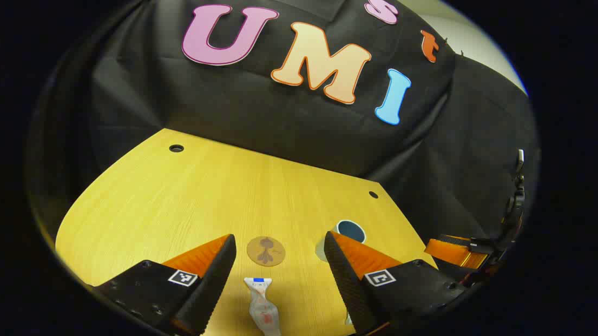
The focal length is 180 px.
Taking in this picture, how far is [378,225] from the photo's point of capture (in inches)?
20.74

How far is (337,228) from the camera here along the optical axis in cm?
30.2

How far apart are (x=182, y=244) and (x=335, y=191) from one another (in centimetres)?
53.0

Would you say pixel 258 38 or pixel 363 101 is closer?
pixel 258 38

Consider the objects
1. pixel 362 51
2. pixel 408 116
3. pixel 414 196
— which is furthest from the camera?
pixel 414 196

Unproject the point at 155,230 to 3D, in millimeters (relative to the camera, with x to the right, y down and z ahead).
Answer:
(-269, 139, 224)

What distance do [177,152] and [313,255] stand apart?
51.9 cm

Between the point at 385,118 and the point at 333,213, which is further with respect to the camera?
the point at 385,118

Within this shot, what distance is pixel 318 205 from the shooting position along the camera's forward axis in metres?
0.52

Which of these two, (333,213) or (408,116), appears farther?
(408,116)

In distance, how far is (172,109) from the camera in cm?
49.3

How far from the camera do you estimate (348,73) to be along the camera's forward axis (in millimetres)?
531

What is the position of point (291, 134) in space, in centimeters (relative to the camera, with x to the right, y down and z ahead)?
(-2.8, -14.6, 65.3)

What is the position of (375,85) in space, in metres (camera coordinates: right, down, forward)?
(0.317, -0.371, 0.573)

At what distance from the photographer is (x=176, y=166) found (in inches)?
15.95

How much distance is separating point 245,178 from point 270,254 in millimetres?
275

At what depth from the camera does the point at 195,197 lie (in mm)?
350

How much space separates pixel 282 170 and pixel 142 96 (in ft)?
2.13

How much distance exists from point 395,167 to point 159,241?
0.95m

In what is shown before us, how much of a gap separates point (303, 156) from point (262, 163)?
0.19 m

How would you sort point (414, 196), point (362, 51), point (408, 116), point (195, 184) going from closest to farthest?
point (195, 184), point (362, 51), point (408, 116), point (414, 196)

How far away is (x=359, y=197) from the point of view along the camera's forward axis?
65.7 cm

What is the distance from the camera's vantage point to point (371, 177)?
83.7cm
